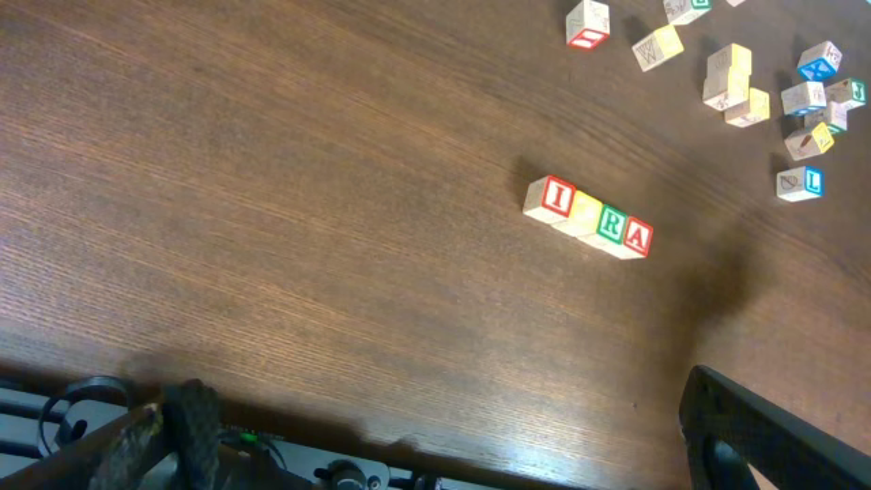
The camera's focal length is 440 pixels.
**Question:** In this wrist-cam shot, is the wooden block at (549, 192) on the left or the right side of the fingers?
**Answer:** Right.

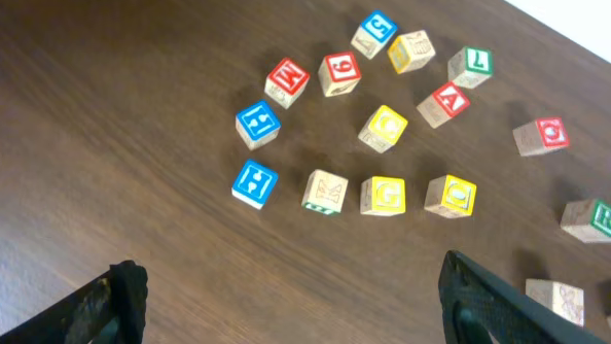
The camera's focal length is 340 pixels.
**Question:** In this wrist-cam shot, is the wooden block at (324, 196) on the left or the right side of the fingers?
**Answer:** Right.

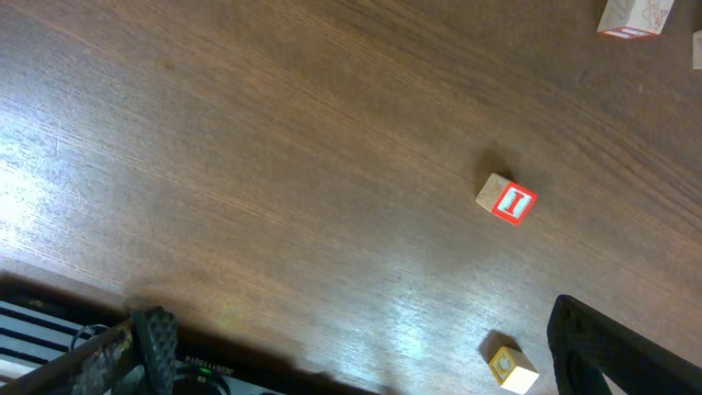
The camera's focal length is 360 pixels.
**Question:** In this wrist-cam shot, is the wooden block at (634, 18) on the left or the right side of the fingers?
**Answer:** Right.

